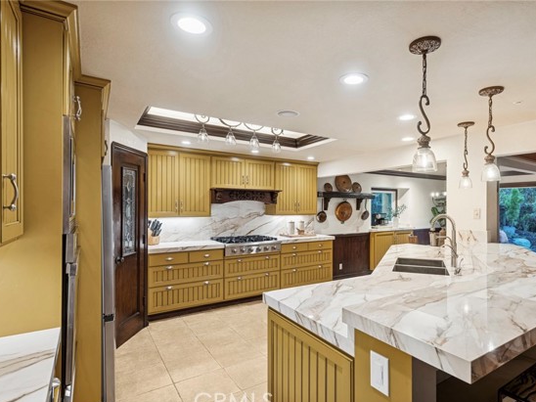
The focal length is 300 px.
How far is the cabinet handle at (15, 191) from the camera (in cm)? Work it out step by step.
Edge pixels: (10, 173), (11, 210)
Actual size ≈ 12.6 cm
Size in the image = √((11 - 10)² + (210 - 173)²) = 37 px
Distance = focal length · actual size / size in the image = 300 · 12.6 / 37 = 102.2 cm
